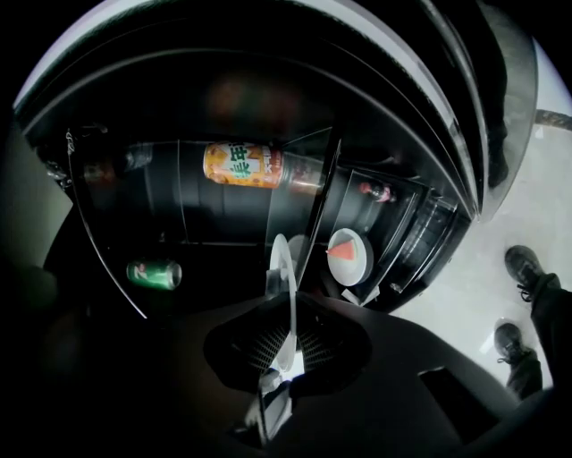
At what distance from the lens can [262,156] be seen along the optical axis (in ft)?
0.54

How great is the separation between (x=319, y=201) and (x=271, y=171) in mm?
109

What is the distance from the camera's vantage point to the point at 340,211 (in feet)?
1.39

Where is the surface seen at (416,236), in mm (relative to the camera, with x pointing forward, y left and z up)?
(432, -502, -32)

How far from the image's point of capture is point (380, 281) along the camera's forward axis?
0.24 meters

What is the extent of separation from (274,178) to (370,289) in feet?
0.97

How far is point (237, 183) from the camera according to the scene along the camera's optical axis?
0.18 m

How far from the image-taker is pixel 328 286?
334 mm

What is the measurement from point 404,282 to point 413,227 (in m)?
0.27

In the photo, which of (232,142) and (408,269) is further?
(408,269)

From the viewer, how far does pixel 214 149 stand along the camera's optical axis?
0.15 meters

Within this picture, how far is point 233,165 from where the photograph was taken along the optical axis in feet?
0.52

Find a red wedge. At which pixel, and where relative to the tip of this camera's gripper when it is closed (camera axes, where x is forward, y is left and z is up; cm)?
(349, 254), offset (19.9, -14.3, -0.9)

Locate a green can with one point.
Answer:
(154, 273)

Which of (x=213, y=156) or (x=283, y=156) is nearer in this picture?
(x=213, y=156)

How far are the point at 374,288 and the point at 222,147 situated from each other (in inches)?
14.61

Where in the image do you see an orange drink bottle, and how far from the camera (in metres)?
(241, 165), 0.160 metres

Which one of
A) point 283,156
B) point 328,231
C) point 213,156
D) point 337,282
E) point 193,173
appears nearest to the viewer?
point 213,156

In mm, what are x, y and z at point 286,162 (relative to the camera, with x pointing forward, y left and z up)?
(177, 8, 93)

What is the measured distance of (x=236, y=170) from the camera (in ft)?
0.53
